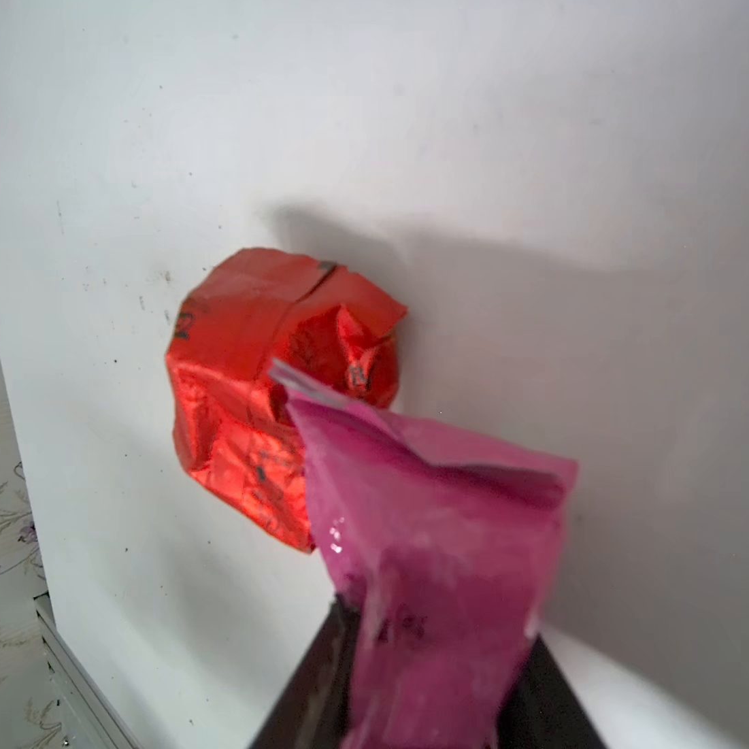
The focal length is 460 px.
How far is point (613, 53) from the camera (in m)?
0.069
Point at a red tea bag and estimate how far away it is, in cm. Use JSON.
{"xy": [248, 389], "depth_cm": 9.3}
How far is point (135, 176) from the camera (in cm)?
16.0
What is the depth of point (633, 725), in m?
0.090
